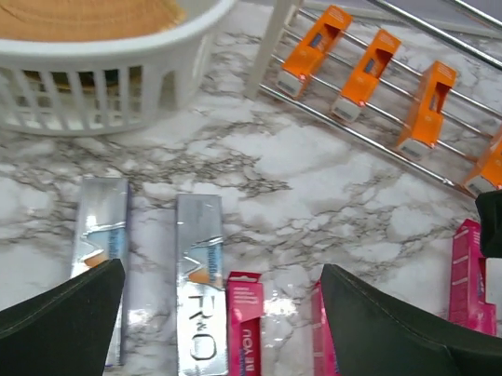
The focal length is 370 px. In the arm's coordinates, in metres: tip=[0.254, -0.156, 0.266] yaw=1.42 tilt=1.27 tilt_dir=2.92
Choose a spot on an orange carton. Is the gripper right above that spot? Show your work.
Orange carton: at (303, 64)
Spot straight below the gripper: (177, 331)
Error right in the picture ≈ 0.138 m
Error up in the picture ≈ 0.328 m
Picture right, in the arm's axes = (cos(yaw), sin(yaw)) = (cos(1.42), sin(1.42)) = (0.150, 0.989)
Picture up, in the arm's axes = (-sin(yaw), cos(yaw)) = (-0.989, 0.150)
Move = error right * picture right + error up * picture up = 0.138 * (0.150, 0.989) + 0.328 * (-0.989, 0.150) = (-0.304, 0.186) m
New position = tip + move = (0.254, -0.156) + (-0.304, 0.186) = (-0.050, 0.030) m
Length of the move = sqrt((-0.304)^2 + 0.186^2) = 0.356 m
Lined up (within 0.02 m)? 0.356 >= 0.02, so no
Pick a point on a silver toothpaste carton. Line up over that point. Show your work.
Silver toothpaste carton: at (201, 325)
Spot straight below the gripper: (177, 331)
Error right in the picture ≈ 0.022 m
Error up in the picture ≈ 0.006 m
Picture right, in the arm's axes = (cos(yaw), sin(yaw)) = (cos(1.42), sin(1.42)) = (0.150, 0.989)
Picture up, in the arm's axes = (-sin(yaw), cos(yaw)) = (-0.989, 0.150)
Move = error right * picture right + error up * picture up = 0.022 * (0.150, 0.989) + 0.006 * (-0.989, 0.150) = (-0.003, 0.023) m
New position = tip + move = (0.254, -0.156) + (-0.003, 0.023) = (0.251, -0.133) m
Length of the move = sqrt((-0.003)^2 + 0.023^2) = 0.023 m
Lined up already (within 0.02 m)? 0.023 >= 0.02, so no
